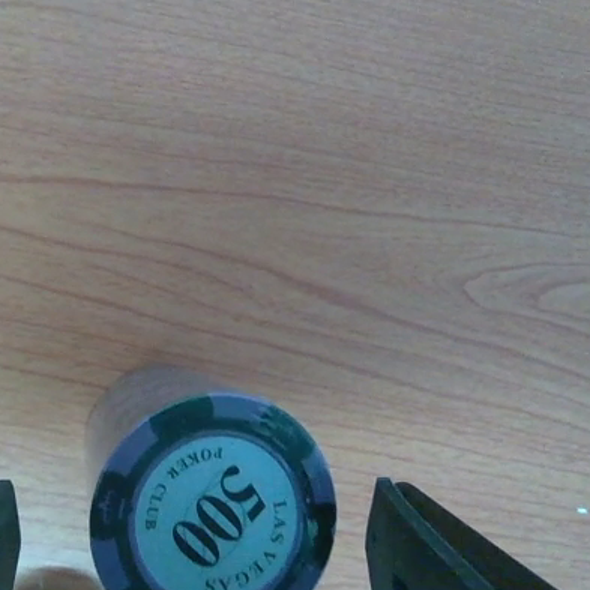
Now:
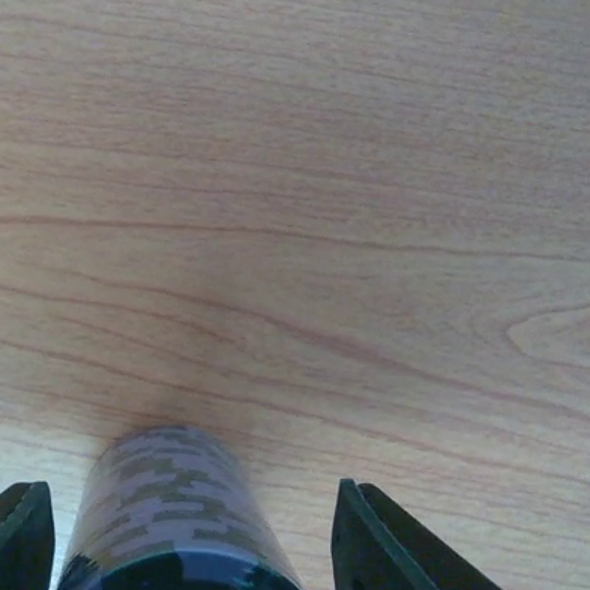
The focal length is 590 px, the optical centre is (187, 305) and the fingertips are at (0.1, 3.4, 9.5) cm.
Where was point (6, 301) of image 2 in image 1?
[45, 250]
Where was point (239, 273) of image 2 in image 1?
[247, 232]
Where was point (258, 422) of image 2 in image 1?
[264, 360]
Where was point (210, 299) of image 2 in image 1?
[223, 253]
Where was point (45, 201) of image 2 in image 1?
[82, 165]
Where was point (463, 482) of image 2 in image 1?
[433, 413]
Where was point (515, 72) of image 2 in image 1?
[463, 76]
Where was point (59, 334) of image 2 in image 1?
[92, 280]
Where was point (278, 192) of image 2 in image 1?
[278, 165]
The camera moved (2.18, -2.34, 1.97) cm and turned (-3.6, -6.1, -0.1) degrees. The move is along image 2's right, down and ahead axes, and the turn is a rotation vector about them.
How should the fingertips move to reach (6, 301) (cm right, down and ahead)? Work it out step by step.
Match in image 1: (45, 250)
Lens distortion: small
Without the rotation = (45, 250) rotated by (3.6, 6.1, 0.1) degrees = (109, 214)
Shift in x = 109 − 6 = 103 px
Pixels from centre = 109 − 187 = -78 px
Depth = (focal length × move right − pixels from centre × move ahead) / shift = (590 × 2.18 − (-78) × 1.97) / 103 = (1286.2 − (-153.66)) / 103 = 1439.86 / 103 = 14.0 cm
Right of the camera = (x − centre x) × depth / focal length = (6 − 187) × 14.0 / 590 = -4.3 cm
Down from the camera = (y − centre y) × depth / focal length = (301 − 305) × 14.0 / 590 = -0.1 cm
From the fingertips = (right, down, depth) − fingertips = (-4.3, -0.1, 14.0) − (0.1, 3.4, 9.5) = (-4.4, -3.5, 4.5) cm
Between the fingers? no
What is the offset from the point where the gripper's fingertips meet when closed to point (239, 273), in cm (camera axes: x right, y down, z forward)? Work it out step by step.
Match in image 1: (247, 232)
Lens distortion: small
Without the rotation = (247, 232) rotated by (3.6, 6.1, 0.1) degrees = (313, 193)
Shift in y = 193 − 273 = -80 px
Pixels from centre = 193 − 305 = -112 px
Depth = (focal length × move down − pixels from centre × move ahead) / shift = (590 × (-2.34) − (-112) × 1.97) / (-80) = (-1380.6 − (-220.64)) / (-80) = -1159.96 / (-80) = 14.5 cm
Right of the camera = (x − centre x) × depth / focal length = (239 − 187) × 14.5 / 590 = 1.3 cm
Down from the camera = (y − centre y) × depth / focal length = (273 − 305) × 14.5 / 590 = -0.8 cm
From the fingertips = (right, down, depth) − fingertips = (1.3, -0.8, 14.5) − (0.1, 3.4, 9.5) = (1.2, -4.2, 5.0) cm
Between the fingers? no
